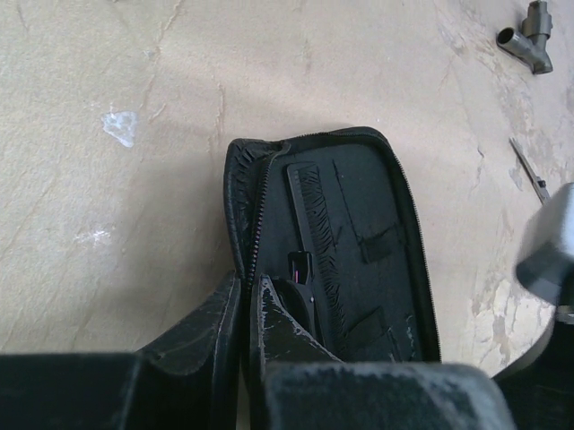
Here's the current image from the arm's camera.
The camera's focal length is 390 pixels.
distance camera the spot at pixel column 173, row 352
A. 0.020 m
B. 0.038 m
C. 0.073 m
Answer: C
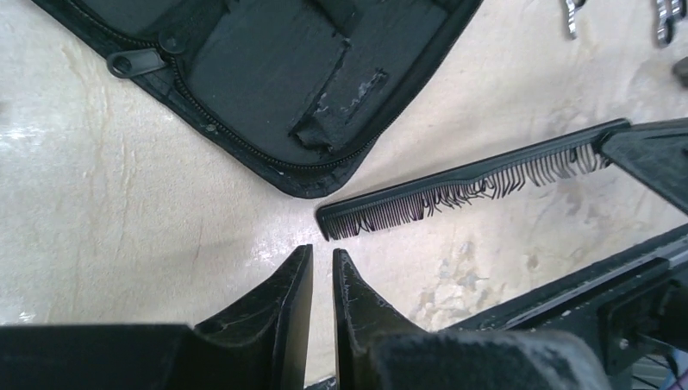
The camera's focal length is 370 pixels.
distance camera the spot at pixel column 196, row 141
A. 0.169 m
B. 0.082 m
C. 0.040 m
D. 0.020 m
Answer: A
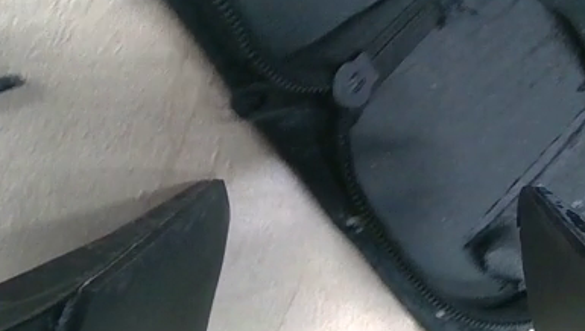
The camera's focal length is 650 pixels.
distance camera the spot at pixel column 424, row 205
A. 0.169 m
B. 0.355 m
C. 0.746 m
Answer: A
